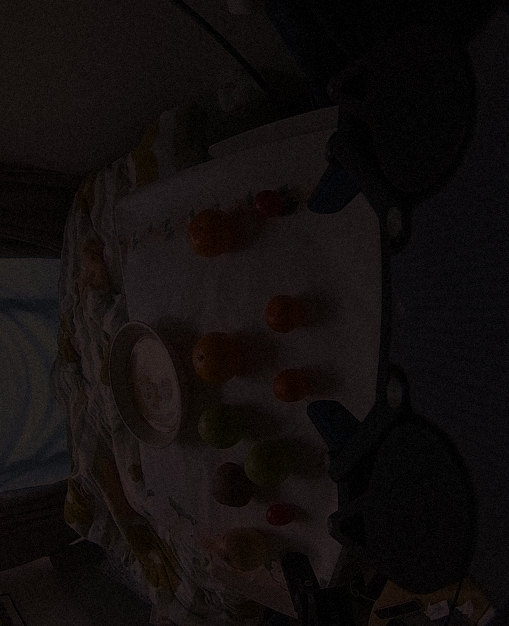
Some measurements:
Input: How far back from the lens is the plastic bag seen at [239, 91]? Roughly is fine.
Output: about 64 cm
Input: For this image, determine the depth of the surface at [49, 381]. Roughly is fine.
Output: about 120 cm
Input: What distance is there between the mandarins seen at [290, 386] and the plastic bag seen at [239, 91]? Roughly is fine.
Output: about 77 cm
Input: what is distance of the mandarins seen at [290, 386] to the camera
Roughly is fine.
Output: about 26 cm
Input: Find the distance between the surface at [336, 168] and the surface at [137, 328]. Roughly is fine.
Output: about 39 cm
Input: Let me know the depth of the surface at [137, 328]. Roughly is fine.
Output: about 42 cm
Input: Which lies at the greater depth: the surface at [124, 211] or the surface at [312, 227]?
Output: the surface at [124, 211]
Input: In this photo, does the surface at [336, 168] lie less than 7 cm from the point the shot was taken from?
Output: no
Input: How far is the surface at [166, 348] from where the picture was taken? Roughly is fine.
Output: about 36 cm
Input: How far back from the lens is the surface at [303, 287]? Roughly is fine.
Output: about 28 cm
